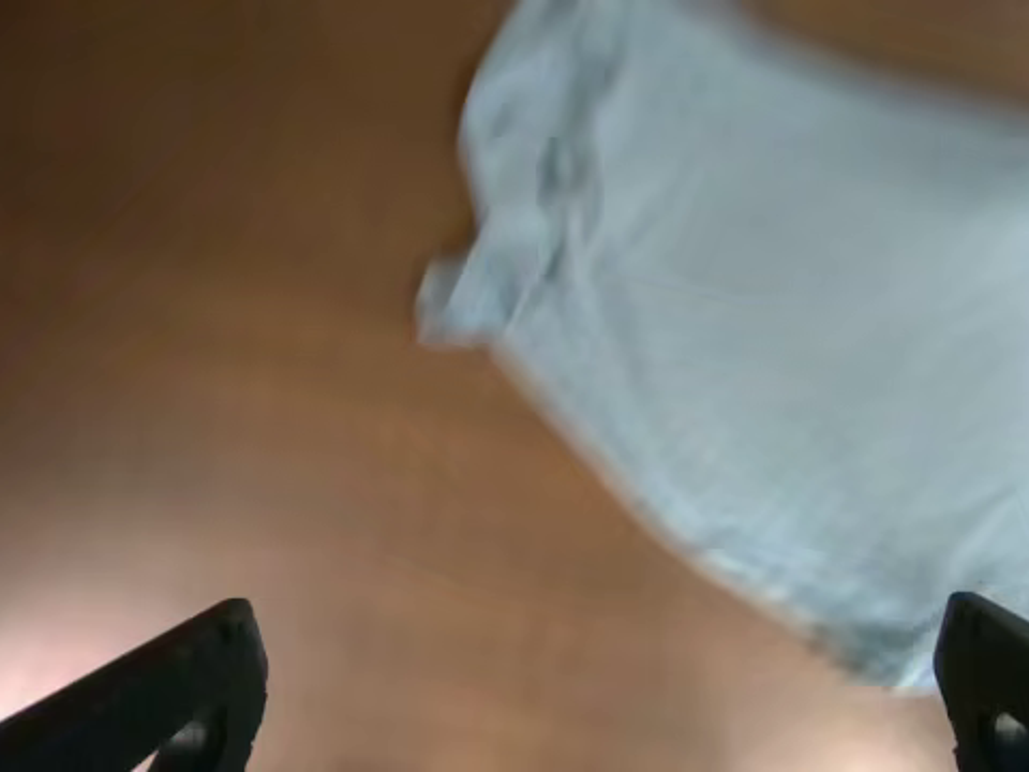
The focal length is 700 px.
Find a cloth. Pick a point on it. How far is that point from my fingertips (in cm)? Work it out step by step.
Where the fingertips would meet: at (600, 634), depth: about 9.5 cm
Cloth: at (884, 307), depth: about 49.4 cm
Forward = object depth - fingertip depth = 49.4 - 9.5 = 39.9 cm
Right of the fingertips: about 19.8 cm
Down from the fingertips: about -9.1 cm
Distance = sqrt(forward^2 + right^2 + down^2) = sqrt(39.9^2 + 19.8^2 + (-9.1)^2) = 45.5 cm
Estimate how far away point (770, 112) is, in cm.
49.9
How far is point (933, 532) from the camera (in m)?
0.48
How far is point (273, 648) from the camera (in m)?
0.43
